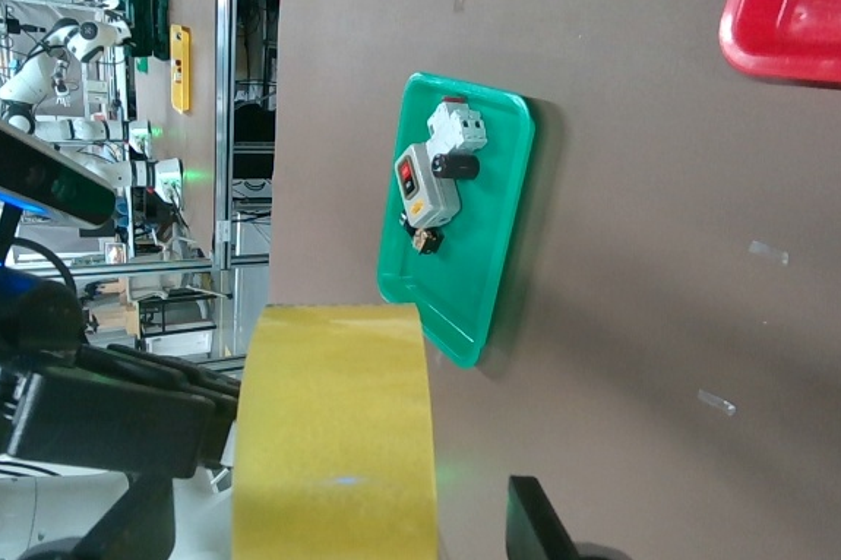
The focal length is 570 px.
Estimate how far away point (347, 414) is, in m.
0.143
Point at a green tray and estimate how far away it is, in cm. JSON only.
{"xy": [454, 282], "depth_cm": 75.4}
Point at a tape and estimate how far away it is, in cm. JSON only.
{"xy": [337, 535], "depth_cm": 13.3}
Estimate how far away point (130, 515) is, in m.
0.126
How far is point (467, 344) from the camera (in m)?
0.726
